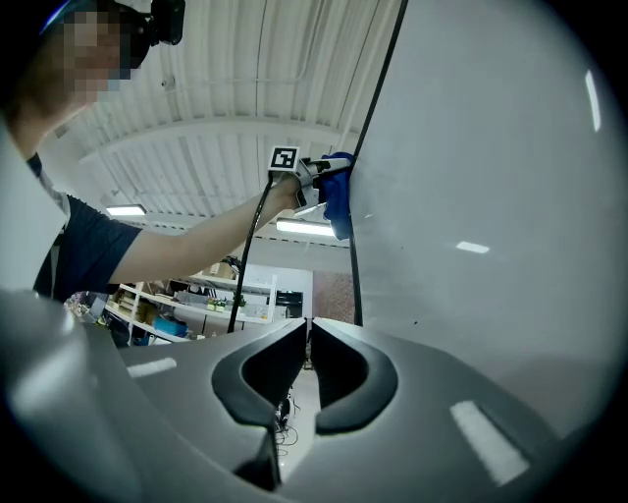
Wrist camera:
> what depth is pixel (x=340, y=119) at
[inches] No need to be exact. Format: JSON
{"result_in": 41}
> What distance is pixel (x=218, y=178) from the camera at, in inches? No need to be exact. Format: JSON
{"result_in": 66}
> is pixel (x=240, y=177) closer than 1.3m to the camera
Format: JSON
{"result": false}
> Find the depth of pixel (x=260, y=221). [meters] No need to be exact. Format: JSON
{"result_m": 0.33}
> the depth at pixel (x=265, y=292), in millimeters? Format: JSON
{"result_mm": 2139}
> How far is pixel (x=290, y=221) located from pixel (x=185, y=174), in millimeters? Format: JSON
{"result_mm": 1596}
